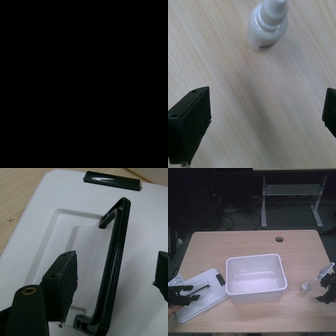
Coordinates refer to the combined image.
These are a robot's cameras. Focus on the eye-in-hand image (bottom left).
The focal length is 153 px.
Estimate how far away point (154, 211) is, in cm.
17.5
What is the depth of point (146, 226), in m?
0.167
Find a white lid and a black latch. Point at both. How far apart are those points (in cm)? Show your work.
White lid: pixel (158, 220), depth ≈ 17.0 cm
Black latch: pixel (113, 180), depth ≈ 18.6 cm
Gap across the image ≈ 7.3 cm
Depth gap = 18.6 − 17.0 = 1.6 cm
Total distance = √(gap across the image² + depth gap²) = √(7.3² + 1.6²) = 7.5 cm
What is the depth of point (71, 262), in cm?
8.9
